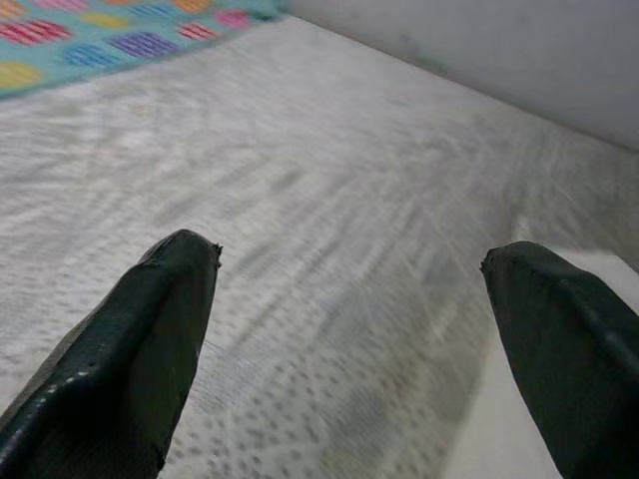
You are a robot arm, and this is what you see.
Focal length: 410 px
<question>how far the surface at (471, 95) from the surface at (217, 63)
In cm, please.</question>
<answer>It comes to 72.2 centimeters.</answer>
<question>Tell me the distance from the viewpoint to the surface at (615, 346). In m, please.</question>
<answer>Looks like 0.062 meters.</answer>
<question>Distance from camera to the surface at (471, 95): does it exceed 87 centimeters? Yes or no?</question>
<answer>yes</answer>
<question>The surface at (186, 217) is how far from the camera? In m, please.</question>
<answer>Somewhere near 0.610 meters.</answer>
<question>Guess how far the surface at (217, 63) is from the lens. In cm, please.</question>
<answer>It's about 103.1 centimeters away.</answer>
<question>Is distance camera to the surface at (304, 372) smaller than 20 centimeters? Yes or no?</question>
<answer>no</answer>
